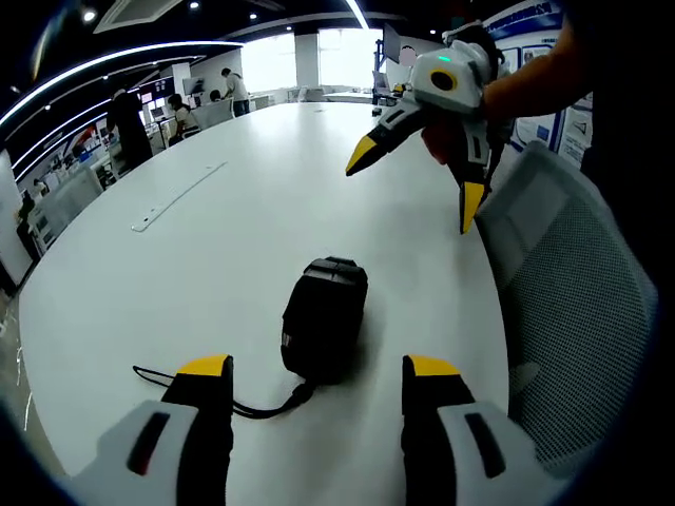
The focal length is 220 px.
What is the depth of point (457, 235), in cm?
29.1
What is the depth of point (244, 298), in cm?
21.7
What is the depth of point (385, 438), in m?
0.12
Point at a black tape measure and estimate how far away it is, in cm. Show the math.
Location: (324, 315)
Edge pixels: (284, 312), (360, 327)
Apparent size = sqrt((360 - 284)**2 + (327 - 312)**2) = 77 px
Physical size ~ 4.4 cm
Depth = focal length * physical size / apparent size = 220 * 4.4 / 77 = 12.6 cm
